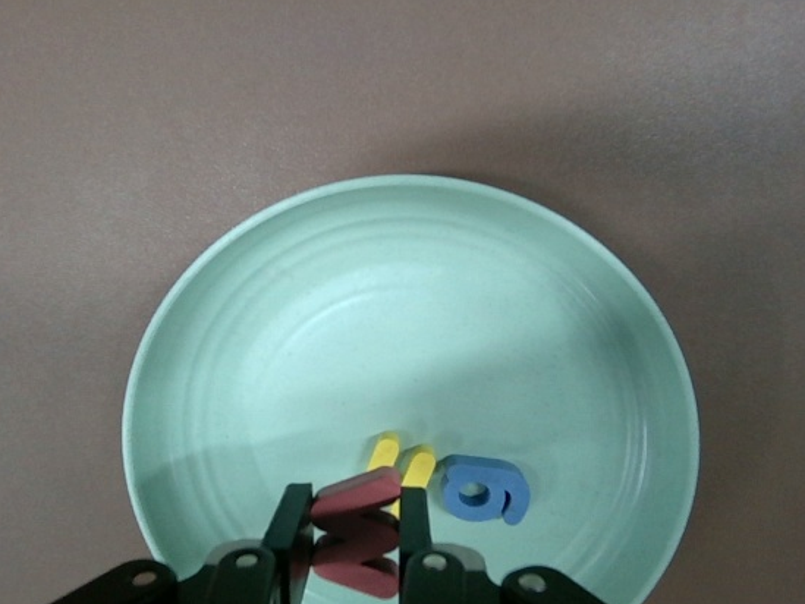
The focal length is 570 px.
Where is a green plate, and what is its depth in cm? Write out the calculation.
Position in the image: (433, 308)
Endpoints: (135, 361), (695, 409)
Size in pixels = sqrt((695 - 135)**2 + (409 - 361)**2) = 562 px
Actual size ~ 18.7 cm
Distance from the camera = focal length * actual size / size in pixels = 570 * 18.7 / 562 = 19.0 cm
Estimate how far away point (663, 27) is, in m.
0.188
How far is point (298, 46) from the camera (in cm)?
19.4
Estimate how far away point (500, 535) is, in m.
0.226
